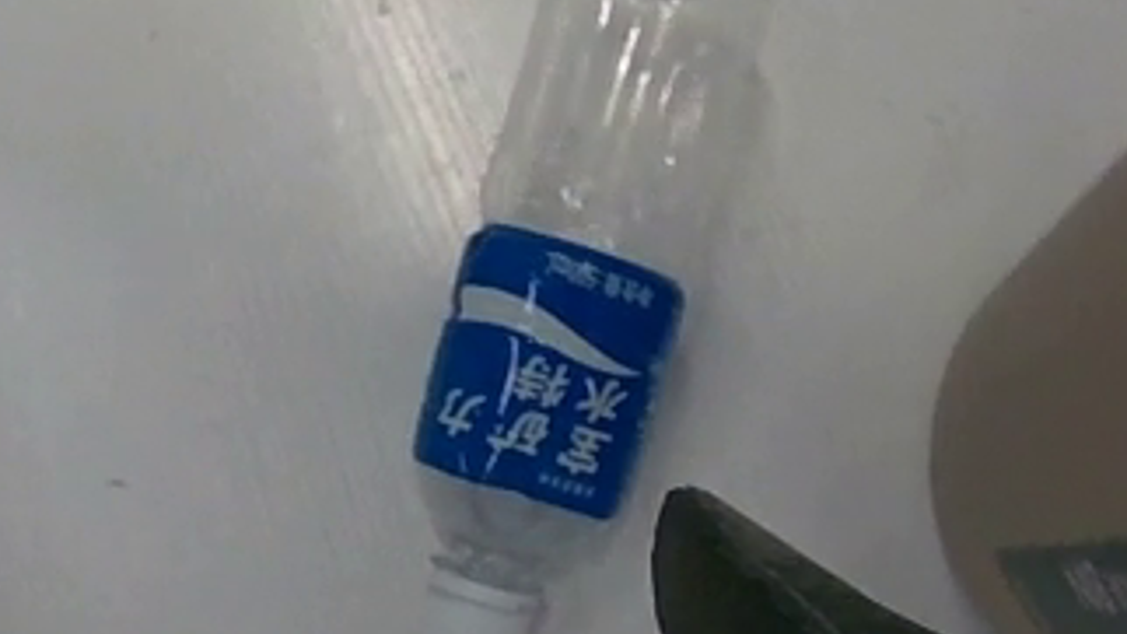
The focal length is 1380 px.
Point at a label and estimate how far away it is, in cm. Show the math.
Position in the image: (558, 331)
Edges: (510, 489), (584, 245)
Size in pixels = sqrt((584 - 510)**2 + (489 - 245)**2) = 255 px
Actual size ~ 6.7 cm
Depth = focal length * actual size / size in pixels = 1380 * 6.7 / 255 = 36.3 cm
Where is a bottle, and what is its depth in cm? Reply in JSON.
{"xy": [635, 89], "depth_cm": 42.2}
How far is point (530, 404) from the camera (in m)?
0.358
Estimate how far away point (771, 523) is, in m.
0.402
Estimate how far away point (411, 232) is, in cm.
43.4
